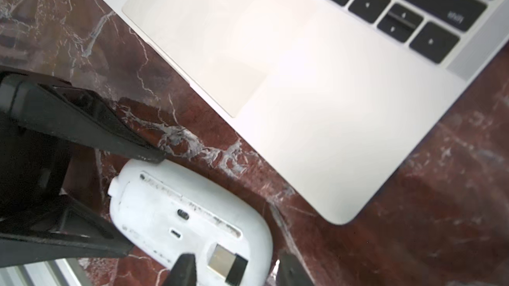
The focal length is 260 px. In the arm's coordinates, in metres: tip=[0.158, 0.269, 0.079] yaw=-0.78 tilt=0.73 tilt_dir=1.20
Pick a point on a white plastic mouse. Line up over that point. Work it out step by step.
White plastic mouse: at (173, 211)
Going straight down, the gripper lands at: (268, 236)
Error right in the picture ≈ -0.056 m
Error up in the picture ≈ 0.011 m
Picture right, in the arm's axes = (cos(yaw), sin(yaw)) = (cos(-0.78), sin(-0.78)) = (0.711, -0.703)
Picture up, in the arm's axes = (-sin(yaw), cos(yaw)) = (0.703, 0.711)
Move = error right * picture right + error up * picture up = -0.056 * (0.711, -0.703) + 0.011 * (0.703, 0.711) = (-0.032, 0.047) m
New position = tip + move = (0.158, 0.269) + (-0.032, 0.047) = (0.126, 0.316) m
Distance to move = sqrt((-0.032)^2 + 0.047^2) = 0.057 m
Already lined up (within 0.02 m)? 0.057 >= 0.02, so no
